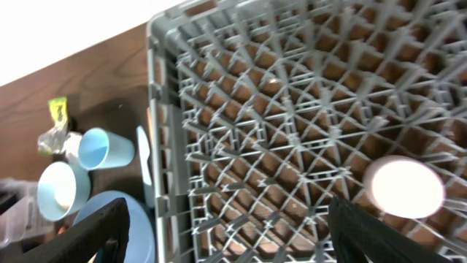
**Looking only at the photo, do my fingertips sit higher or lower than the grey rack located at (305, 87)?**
The fingertips are lower in the photo.

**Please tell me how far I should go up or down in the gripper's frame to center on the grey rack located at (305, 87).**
Go 1.1 in down.

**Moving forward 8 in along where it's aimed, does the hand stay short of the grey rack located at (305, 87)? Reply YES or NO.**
YES

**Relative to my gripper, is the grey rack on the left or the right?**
I'm going with right.

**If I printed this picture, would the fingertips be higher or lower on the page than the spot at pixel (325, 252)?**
In the picture, the fingertips appear higher than the spot at pixel (325, 252).

